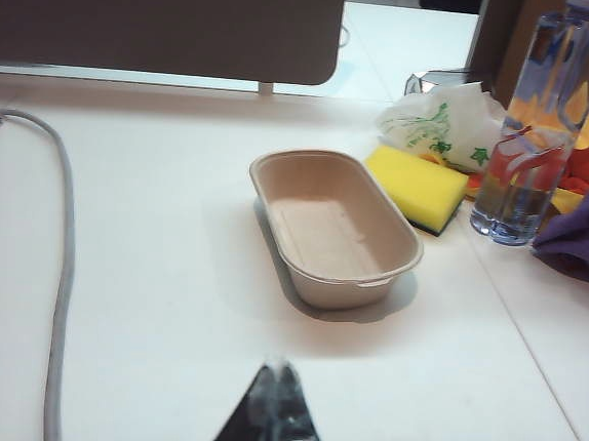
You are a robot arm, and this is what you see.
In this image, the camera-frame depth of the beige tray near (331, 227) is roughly 0.442 m.
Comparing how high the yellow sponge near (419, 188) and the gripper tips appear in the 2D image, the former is higher.
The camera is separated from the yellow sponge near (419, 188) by 0.457 m.
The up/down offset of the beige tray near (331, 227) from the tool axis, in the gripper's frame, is 0.177 m down.
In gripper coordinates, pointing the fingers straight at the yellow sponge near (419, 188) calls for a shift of 0.102 m to the right and 0.153 m down.
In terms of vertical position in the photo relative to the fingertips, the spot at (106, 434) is further down.
